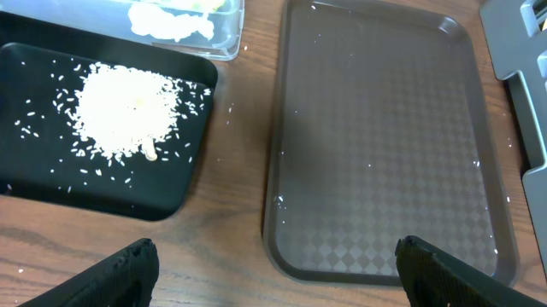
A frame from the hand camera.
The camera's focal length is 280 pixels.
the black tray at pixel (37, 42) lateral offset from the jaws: Left 27.9 centimetres.
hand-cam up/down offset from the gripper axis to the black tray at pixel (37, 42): Up 4.8 centimetres.
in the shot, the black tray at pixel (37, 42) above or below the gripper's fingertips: Above.
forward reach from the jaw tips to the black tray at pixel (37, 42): 27.5 centimetres.
